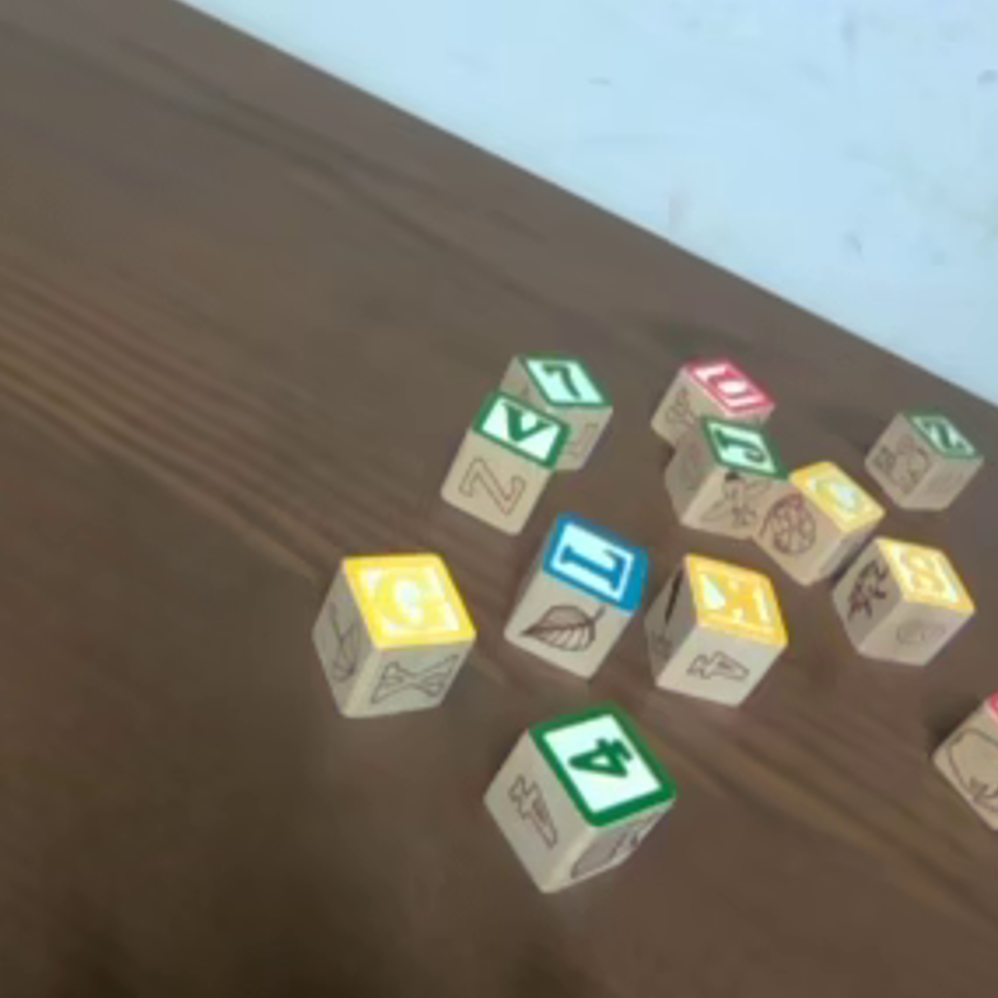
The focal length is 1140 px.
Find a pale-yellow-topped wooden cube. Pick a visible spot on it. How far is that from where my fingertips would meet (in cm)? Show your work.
Where the fingertips would meet: pixel (441, 852), depth: about 9.5 cm
Pale-yellow-topped wooden cube: pixel (901, 593), depth: about 38.1 cm
Ahead = object depth - fingertip depth = 38.1 - 9.5 = 28.6 cm
Right of the fingertips: about 15.1 cm
Down from the fingertips: about 1.5 cm
Distance = sqrt(ahead^2 + right^2 + down^2) = sqrt(28.6^2 + 15.1^2 + 1.5^2) = 32.4 cm
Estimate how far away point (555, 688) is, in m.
0.334
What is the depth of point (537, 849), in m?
0.279
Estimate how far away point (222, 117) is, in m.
0.543
